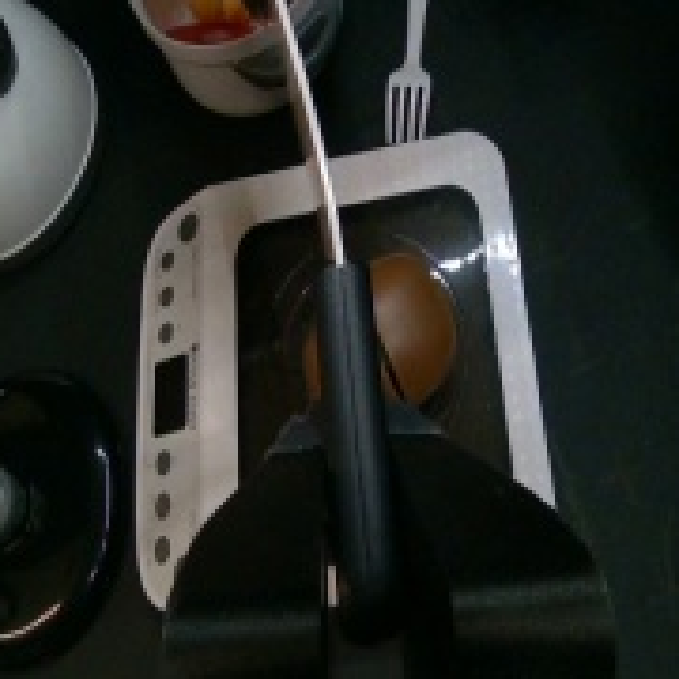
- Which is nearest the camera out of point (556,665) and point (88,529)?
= point (556,665)
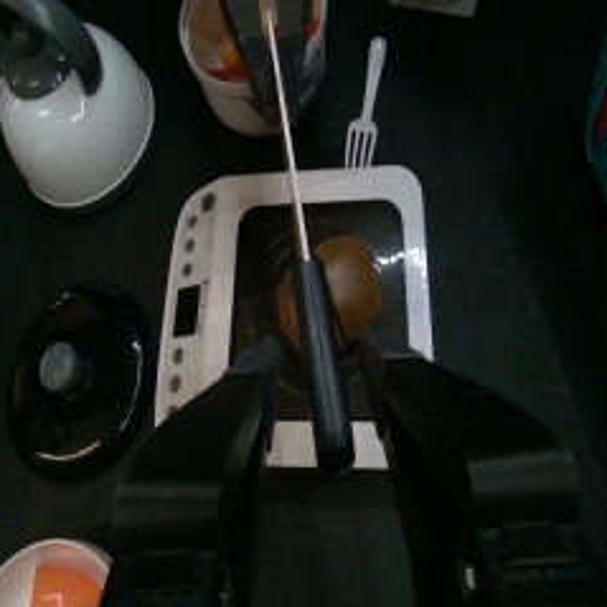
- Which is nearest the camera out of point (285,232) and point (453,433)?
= point (453,433)
